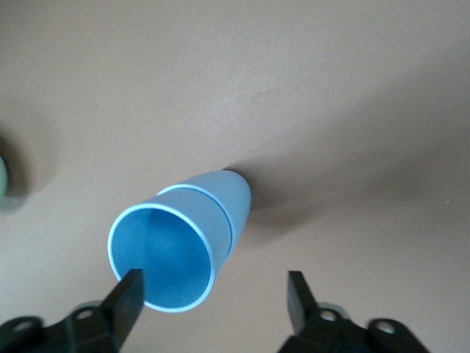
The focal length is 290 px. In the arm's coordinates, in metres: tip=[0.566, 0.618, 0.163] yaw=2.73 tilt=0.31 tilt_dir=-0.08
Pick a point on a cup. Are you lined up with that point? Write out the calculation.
Cup: at (180, 242)
Going straight down, the gripper lands at: (218, 281)
Error right in the image ≈ -0.049 m
Error up in the image ≈ -0.004 m
Image right, in the arm's axes = (cos(yaw), sin(yaw)) = (cos(2.73), sin(2.73)) = (-0.916, 0.400)
Image up, in the arm's axes = (-sin(yaw), cos(yaw)) = (-0.400, -0.916)
Move = error right × image right + error up × image up = -0.049 × (-0.916, 0.400) + (-0.004) × (-0.400, -0.916) = (0.046, -0.016) m
Goal = tip + move = (0.566, 0.618) + (0.046, -0.016) = (0.612, 0.602) m
Length of the move = √(0.046² + (-0.016)²) = 0.049 m
Lined up (within 0.02 m)? 0.049 ≥ 0.02, so no
